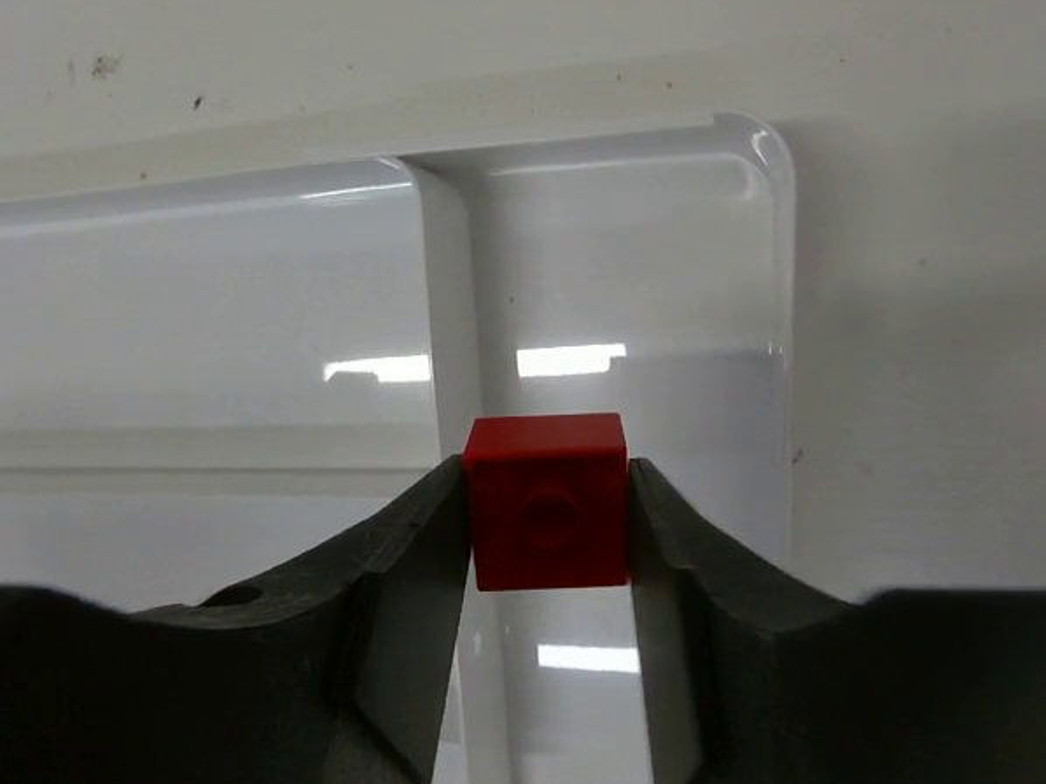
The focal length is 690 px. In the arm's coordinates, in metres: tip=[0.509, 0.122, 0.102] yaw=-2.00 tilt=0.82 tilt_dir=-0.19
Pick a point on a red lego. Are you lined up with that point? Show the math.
Red lego: pixel (546, 476)
Spot straight below the gripper: (548, 471)
Error right in the image ≈ 0.005 m
Error up in the image ≈ 0.002 m
Image right, in the arm's axes = (cos(yaw), sin(yaw)) = (cos(-2.00), sin(-2.00)) = (-0.416, -0.909)
Image up, in the arm's axes = (-sin(yaw), cos(yaw)) = (0.909, -0.416)
Move = error right * image right + error up * image up = 0.005 * (-0.416, -0.909) + 0.002 * (0.909, -0.416) = (0.000, -0.005) m
Target = tip + move = (0.509, 0.122) + (0.000, -0.005) = (0.509, 0.117) m
Distance to move = sqrt(0.000^2 + (-0.005)^2) = 0.005 m
Lined up (within 0.02 m)? 0.005 < 0.02, so yes
